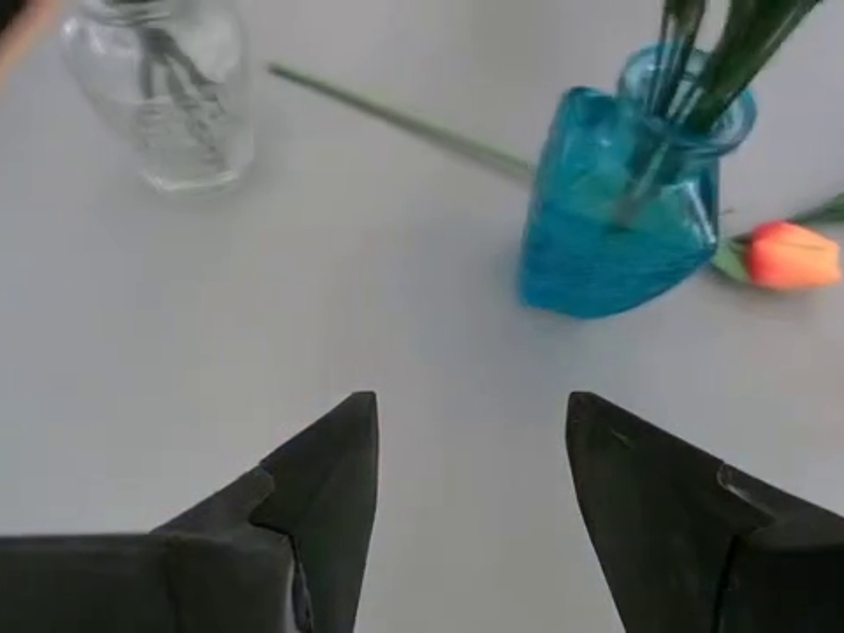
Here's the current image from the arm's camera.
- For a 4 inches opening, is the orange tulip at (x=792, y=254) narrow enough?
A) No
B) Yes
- B
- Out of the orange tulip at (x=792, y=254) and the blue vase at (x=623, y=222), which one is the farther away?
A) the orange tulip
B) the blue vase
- A
